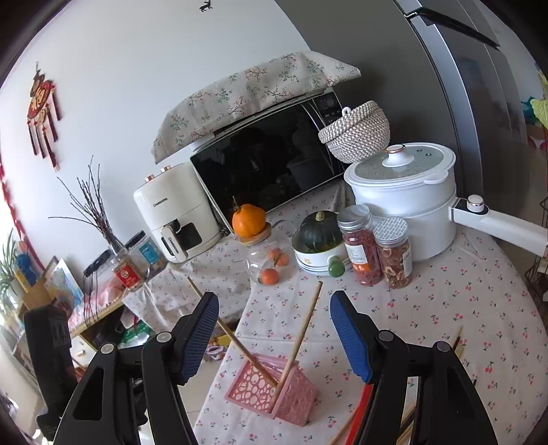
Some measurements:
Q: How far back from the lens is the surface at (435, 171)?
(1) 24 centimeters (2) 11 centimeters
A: (1) 24 centimeters
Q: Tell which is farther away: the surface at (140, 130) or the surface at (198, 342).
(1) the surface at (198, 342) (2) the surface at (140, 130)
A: (2) the surface at (140, 130)
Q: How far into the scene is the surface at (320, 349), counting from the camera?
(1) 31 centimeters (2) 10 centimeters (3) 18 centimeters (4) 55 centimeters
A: (1) 31 centimeters
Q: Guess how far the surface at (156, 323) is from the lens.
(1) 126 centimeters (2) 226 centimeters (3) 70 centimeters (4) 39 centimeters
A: (3) 70 centimeters
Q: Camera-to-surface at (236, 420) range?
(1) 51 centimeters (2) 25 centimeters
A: (2) 25 centimeters
